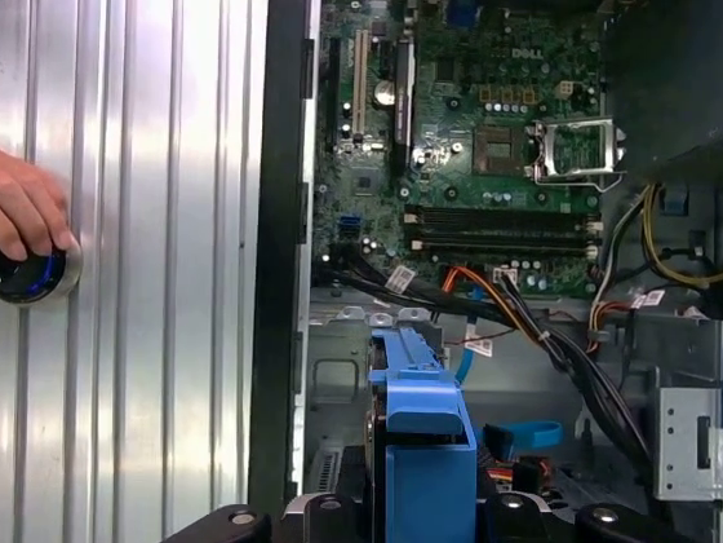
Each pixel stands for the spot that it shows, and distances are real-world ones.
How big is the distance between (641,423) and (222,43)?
43.3 centimetres

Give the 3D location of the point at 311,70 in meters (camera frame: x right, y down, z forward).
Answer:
(-0.026, -0.104, 0.267)

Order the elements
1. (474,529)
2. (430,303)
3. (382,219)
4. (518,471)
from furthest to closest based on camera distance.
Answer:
1. (382,219)
2. (430,303)
3. (518,471)
4. (474,529)

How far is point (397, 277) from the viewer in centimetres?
34.6

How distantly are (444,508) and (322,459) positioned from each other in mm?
299

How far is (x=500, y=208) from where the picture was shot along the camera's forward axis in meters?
0.416

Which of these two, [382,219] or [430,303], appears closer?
[430,303]

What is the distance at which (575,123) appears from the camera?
405 millimetres

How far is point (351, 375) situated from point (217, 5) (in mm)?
337

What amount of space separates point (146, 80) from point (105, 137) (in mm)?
60

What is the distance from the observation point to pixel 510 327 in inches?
14.78

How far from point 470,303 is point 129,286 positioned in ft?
0.919

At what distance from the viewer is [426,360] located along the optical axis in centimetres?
15.9

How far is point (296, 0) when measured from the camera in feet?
0.862

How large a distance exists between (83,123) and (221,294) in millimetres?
187

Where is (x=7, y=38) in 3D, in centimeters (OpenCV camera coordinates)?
(-30.2, -19.9, 44.3)

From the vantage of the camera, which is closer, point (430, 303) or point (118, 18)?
point (430, 303)

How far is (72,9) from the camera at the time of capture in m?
0.444

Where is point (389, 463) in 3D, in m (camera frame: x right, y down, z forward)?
(0.006, 0.043, 0.115)

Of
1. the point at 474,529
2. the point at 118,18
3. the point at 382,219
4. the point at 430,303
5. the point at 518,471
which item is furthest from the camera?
the point at 118,18

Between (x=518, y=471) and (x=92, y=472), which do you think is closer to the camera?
(x=518, y=471)

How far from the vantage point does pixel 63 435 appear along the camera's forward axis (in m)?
0.427

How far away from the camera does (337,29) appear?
422mm
